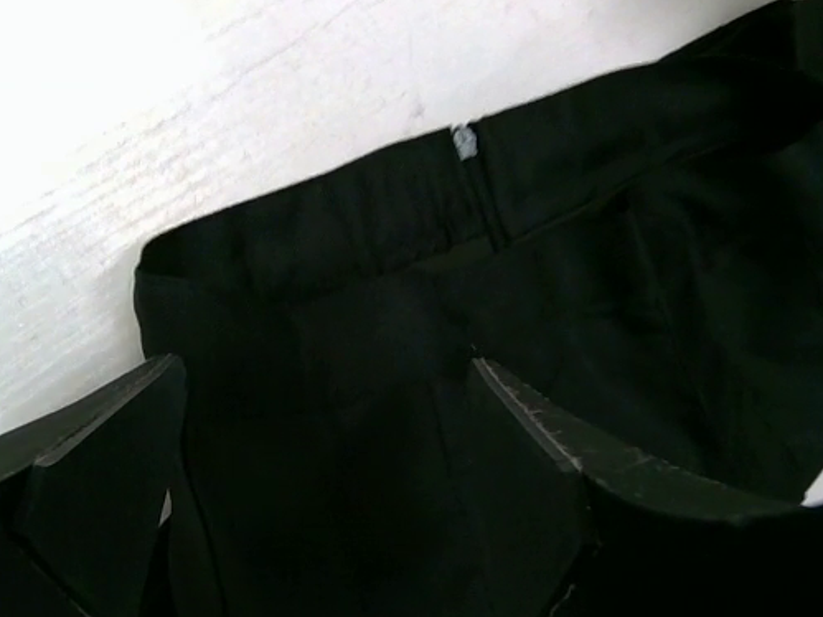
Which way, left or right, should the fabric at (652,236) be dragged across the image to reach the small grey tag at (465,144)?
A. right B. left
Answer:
B. left
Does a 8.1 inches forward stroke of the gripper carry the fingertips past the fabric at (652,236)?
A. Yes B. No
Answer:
A. Yes
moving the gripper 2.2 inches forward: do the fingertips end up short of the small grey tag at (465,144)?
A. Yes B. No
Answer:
A. Yes
